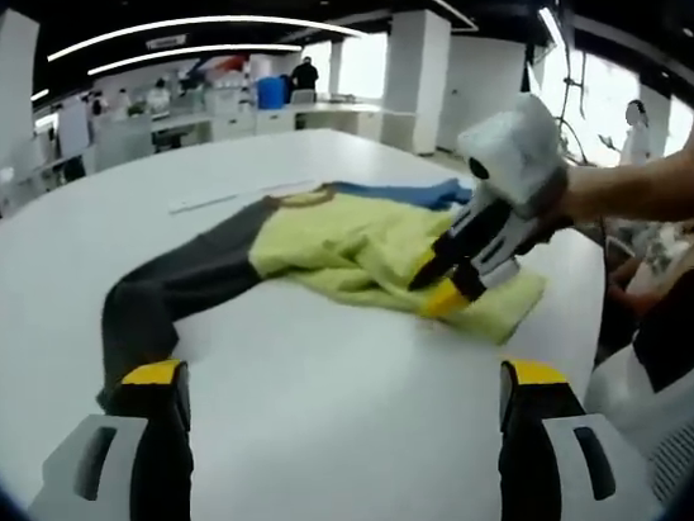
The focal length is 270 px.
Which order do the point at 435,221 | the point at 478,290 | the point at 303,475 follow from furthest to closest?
the point at 435,221 → the point at 478,290 → the point at 303,475

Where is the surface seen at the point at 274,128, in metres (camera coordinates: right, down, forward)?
(-0.661, -1.194, 2.175)

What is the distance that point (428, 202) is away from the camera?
1.537ft

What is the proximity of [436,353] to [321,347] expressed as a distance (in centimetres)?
9.9

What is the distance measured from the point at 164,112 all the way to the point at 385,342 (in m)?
4.529

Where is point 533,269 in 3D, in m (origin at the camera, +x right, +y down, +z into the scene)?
(0.278, 0.016, 0.331)

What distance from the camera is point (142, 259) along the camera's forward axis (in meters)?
0.277

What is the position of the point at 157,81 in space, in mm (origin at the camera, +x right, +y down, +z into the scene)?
(-4012, -3738, 3657)

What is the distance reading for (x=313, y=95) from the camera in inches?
132.69

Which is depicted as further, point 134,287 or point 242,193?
point 242,193

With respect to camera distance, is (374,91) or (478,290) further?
(374,91)

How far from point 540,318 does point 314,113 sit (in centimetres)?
366.4

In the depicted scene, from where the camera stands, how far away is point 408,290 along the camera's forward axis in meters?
0.265

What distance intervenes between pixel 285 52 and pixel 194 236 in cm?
699.8

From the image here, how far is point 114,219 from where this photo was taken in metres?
0.352

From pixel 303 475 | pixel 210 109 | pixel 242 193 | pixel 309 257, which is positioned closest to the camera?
pixel 303 475

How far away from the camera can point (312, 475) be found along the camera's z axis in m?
0.127

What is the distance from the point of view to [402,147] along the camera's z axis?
3976 mm

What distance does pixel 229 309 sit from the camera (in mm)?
235

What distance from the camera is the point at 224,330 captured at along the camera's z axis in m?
0.214

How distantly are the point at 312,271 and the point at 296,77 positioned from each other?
5003 mm

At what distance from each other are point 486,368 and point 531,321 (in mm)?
100

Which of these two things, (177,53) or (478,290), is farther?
(177,53)
